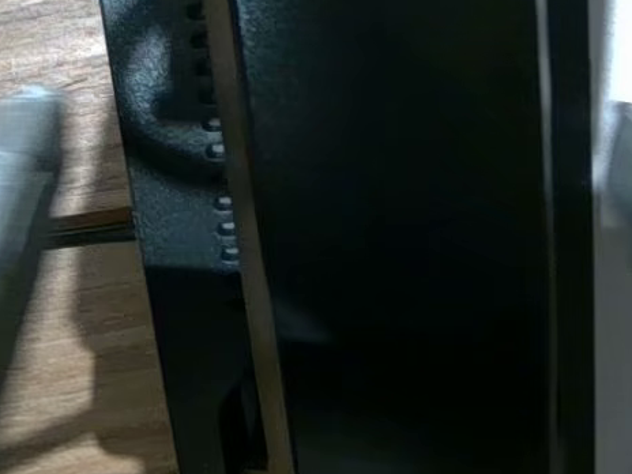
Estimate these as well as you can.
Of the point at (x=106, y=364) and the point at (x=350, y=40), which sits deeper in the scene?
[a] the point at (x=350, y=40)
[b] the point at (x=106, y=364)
[b]
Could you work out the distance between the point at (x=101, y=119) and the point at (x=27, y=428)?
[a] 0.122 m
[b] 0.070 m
[b]
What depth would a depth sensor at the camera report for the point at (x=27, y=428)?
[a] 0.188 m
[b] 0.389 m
[a]
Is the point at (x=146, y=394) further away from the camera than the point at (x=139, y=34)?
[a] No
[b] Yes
[b]
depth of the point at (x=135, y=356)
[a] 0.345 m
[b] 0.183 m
[b]
